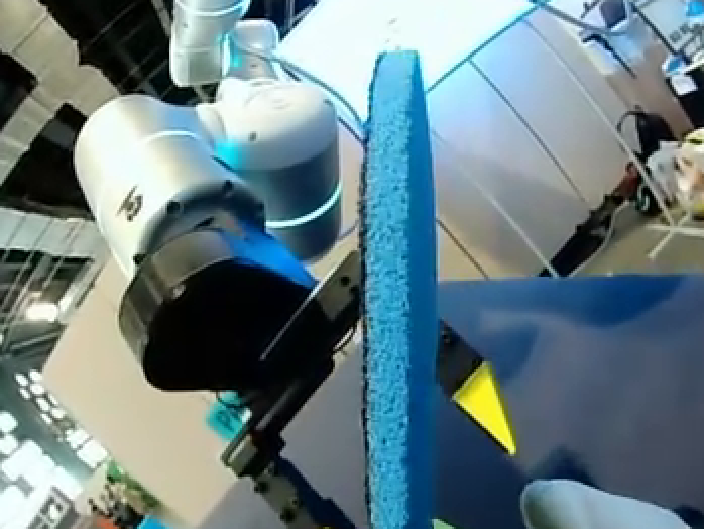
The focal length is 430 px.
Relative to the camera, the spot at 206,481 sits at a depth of 2.23 metres.
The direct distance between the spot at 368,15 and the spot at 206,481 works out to 2.59 metres.
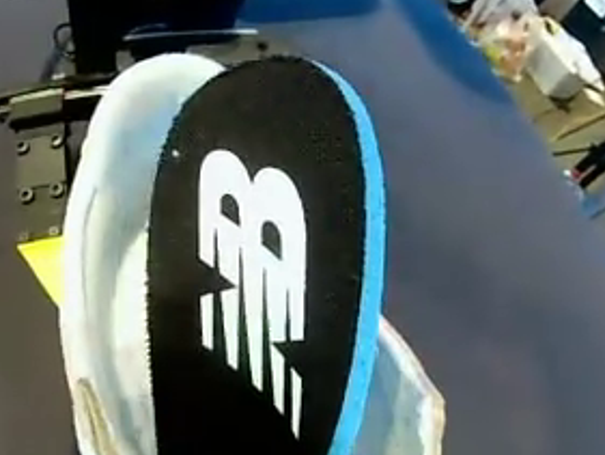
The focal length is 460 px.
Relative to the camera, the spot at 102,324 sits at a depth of 0.12 metres.
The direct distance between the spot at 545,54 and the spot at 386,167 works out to 2.07 metres.
